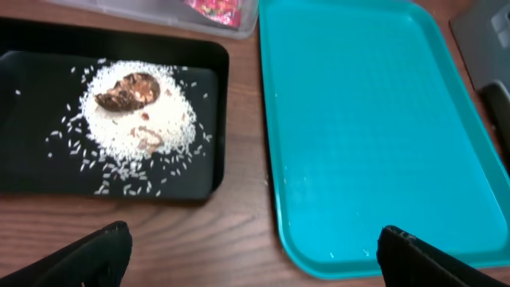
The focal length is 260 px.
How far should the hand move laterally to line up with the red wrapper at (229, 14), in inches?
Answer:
1.4 inches left
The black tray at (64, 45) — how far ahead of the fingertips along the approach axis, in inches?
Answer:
9.5 inches
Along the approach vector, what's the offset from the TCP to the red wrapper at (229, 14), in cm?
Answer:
31.0 centimeters
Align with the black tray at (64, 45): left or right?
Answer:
left
